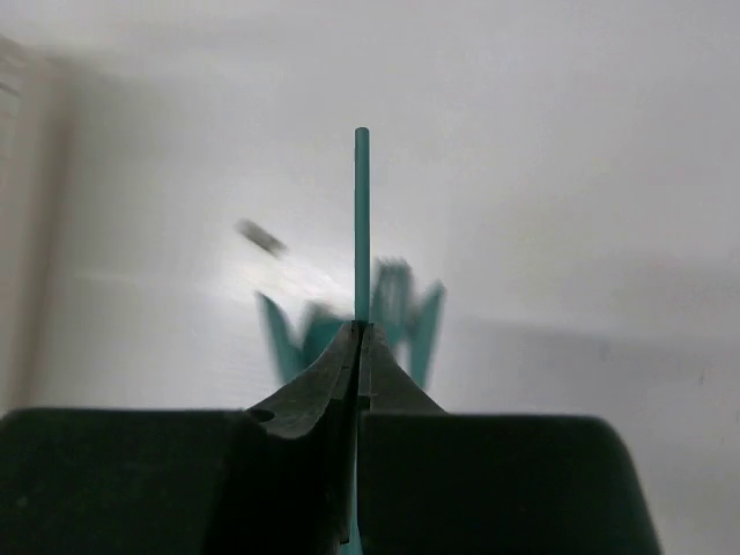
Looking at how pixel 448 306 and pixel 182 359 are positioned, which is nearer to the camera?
pixel 448 306

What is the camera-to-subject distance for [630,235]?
0.784 ft

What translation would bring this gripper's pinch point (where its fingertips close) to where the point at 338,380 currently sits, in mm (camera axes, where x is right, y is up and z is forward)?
(-3, -3, -56)

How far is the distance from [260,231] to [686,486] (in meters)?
0.27

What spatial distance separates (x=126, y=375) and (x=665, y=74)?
37.3 centimetres

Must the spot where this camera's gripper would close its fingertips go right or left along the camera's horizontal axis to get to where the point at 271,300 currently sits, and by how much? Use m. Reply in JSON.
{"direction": "left", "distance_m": 0.062}

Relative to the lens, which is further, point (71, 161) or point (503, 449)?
point (71, 161)

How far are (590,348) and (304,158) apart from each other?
0.20 meters

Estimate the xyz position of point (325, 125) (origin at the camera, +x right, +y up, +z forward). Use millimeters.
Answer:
(-34, 93, 282)

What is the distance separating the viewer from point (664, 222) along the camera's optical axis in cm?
23.6

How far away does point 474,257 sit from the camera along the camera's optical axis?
25.7 centimetres

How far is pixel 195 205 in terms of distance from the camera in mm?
299

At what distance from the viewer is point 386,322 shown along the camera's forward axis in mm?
263

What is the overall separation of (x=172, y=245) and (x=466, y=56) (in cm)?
22.1

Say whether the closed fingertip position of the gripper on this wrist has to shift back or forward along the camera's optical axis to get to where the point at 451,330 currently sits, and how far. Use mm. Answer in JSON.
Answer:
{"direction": "forward", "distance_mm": 108}

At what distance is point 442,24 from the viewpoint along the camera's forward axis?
0.27 meters

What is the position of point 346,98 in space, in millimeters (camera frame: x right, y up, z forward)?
(-21, 108, 280)

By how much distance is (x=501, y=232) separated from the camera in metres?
0.25

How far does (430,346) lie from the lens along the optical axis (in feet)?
0.84

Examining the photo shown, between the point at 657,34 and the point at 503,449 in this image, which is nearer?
the point at 503,449

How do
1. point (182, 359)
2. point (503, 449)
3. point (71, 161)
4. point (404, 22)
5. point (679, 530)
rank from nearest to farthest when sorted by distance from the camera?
point (503, 449)
point (679, 530)
point (404, 22)
point (182, 359)
point (71, 161)

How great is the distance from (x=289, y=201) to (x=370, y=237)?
5.8 centimetres

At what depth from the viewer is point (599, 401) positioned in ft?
0.78

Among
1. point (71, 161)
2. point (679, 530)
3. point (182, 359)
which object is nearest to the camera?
point (679, 530)

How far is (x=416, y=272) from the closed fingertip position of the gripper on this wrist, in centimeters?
11.9

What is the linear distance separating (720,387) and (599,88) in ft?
0.55

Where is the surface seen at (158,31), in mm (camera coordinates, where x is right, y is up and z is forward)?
(-155, 170, 315)
